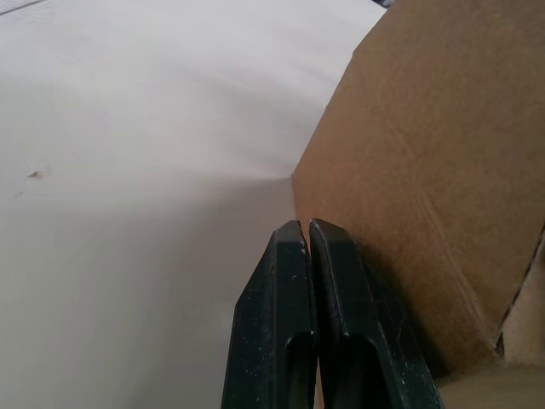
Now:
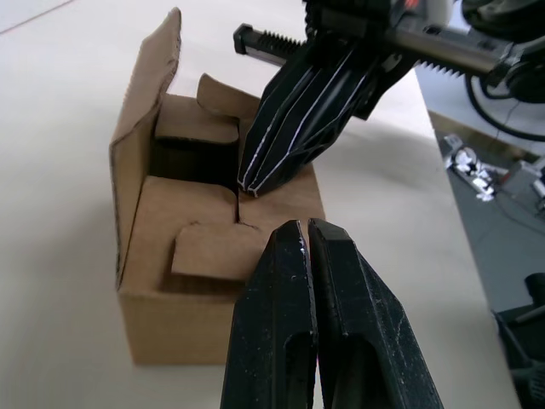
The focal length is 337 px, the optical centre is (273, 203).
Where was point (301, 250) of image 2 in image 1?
on the gripper
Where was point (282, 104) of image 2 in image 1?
moved
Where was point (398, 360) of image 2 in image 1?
on the gripper
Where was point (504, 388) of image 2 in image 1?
out of view
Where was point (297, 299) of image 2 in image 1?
on the gripper
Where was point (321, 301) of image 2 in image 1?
on the gripper
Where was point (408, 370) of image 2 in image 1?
on the gripper
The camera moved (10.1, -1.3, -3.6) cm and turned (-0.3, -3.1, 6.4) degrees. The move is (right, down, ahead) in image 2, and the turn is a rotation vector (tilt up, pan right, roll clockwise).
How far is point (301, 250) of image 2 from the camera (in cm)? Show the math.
In image 1: it moves with the camera, so can't triangulate
Depth ≈ 7.4 cm
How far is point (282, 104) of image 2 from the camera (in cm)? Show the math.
In image 1: it moved, so can't triangulate
Depth ≈ 11.7 cm
